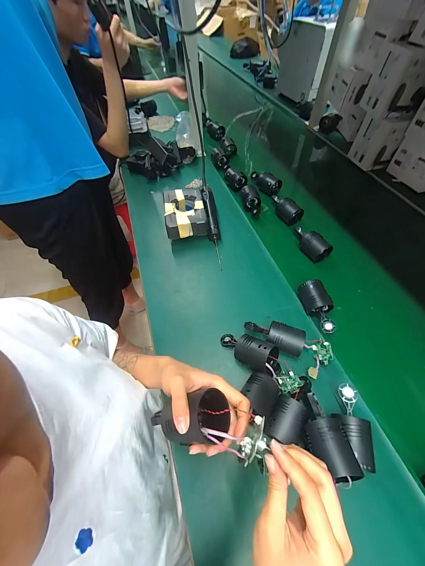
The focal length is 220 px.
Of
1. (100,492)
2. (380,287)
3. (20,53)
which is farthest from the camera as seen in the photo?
(380,287)

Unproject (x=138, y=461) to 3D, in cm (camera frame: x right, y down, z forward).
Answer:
(-8.4, 20.1, 25.1)

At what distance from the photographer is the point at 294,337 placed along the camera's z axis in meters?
0.423

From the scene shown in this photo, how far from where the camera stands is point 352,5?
75.7 cm

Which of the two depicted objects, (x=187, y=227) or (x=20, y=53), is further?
(x=187, y=227)

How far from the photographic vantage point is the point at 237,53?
6.666 feet

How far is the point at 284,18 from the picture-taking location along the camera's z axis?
154.9cm

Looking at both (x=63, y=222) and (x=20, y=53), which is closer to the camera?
(x=20, y=53)

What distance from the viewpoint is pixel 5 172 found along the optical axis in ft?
1.429

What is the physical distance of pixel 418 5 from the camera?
0.612m

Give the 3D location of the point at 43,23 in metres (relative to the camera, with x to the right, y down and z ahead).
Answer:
(-0.281, -0.433, 0.371)

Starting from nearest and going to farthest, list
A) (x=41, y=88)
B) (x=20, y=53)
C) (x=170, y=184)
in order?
1. (x=20, y=53)
2. (x=41, y=88)
3. (x=170, y=184)

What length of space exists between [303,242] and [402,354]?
1.113 feet

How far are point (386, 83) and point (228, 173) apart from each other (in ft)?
1.771

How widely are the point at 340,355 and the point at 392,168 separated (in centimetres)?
69.4

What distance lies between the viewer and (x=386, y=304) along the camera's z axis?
50.7cm

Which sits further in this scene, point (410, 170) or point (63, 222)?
point (410, 170)

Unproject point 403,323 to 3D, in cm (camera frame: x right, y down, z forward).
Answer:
(42.1, 8.8, 49.1)

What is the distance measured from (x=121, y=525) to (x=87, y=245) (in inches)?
29.48

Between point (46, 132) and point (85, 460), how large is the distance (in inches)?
21.45

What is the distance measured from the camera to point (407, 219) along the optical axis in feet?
2.590

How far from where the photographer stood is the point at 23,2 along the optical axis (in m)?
0.338

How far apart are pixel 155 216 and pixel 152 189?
99 mm
